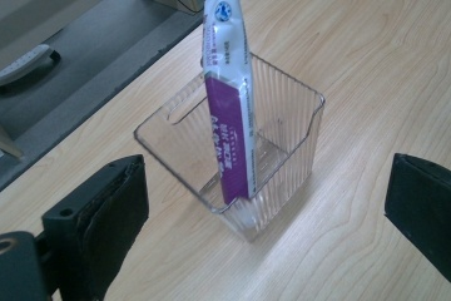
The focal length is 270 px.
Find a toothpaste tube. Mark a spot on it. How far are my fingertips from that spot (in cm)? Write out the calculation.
Where the fingertips would meet: pixel (260, 168), depth ≈ 11.4 cm
Toothpaste tube: pixel (226, 58), depth ≈ 19.7 cm
Ahead = object depth − fingertip depth = 19.7 − 11.4 = 8.3 cm
Right of the fingertips ≈ -1.8 cm
Down from the fingertips ≈ -7.4 cm
Total distance = √(ahead² + right² + down²) = √(8.3² + (-1.8)² + (-7.4)²) = 11.3 cm
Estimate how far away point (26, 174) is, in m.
0.352
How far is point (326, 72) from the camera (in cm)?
33.9
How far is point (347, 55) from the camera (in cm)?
34.6
